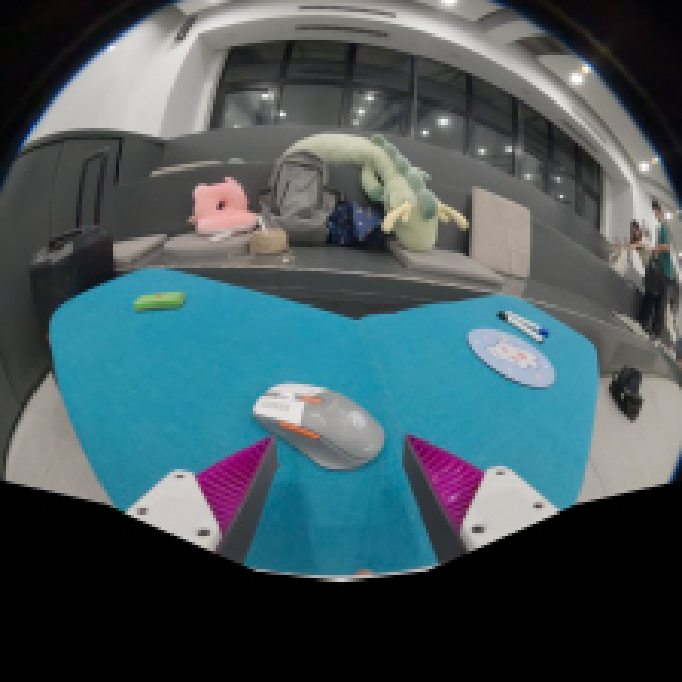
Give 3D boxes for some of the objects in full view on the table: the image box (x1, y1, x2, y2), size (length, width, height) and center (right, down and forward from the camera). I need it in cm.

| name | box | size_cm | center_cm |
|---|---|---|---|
| gray computer mouse | [253, 384, 384, 469] | [11.7, 5.6, 3.4] | [-2.1, 7.5, 23.3] |

